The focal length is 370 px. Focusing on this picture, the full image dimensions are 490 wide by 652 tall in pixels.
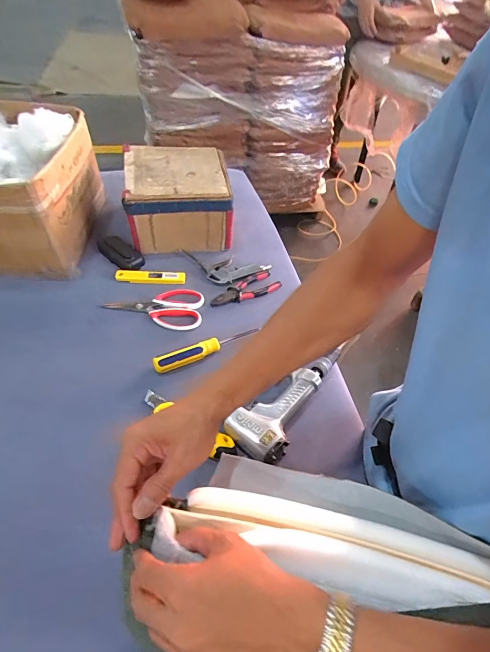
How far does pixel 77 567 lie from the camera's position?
1.423 ft

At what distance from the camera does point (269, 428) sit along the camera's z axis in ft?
1.69

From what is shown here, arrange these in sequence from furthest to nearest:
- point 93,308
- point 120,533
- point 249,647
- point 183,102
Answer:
point 183,102, point 93,308, point 120,533, point 249,647

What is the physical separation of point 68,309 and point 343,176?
2240 mm

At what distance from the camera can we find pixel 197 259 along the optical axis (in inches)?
31.90

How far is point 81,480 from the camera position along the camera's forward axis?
50.6cm

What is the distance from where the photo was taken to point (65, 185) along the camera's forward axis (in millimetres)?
707

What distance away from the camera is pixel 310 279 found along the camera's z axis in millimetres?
394

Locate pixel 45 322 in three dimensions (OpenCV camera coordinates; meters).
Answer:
(-0.360, -0.004, 0.682)

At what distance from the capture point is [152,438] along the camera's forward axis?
326 mm

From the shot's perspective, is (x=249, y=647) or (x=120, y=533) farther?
(x=120, y=533)

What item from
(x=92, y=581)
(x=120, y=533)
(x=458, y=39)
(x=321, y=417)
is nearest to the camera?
(x=120, y=533)

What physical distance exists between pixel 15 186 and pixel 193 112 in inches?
51.40

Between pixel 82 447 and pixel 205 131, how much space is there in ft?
5.26

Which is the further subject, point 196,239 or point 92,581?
point 196,239

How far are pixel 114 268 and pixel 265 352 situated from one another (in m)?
0.52

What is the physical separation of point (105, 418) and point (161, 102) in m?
1.52

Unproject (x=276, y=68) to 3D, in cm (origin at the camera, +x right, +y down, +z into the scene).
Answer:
(13.0, -103.2, 154.4)

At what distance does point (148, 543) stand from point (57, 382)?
38.4cm

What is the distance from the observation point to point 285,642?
0.743ft

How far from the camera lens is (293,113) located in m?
1.74

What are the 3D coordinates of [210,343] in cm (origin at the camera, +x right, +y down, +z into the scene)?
(-5.9, 3.3, 63.9)

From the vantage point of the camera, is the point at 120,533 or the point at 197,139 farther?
the point at 197,139
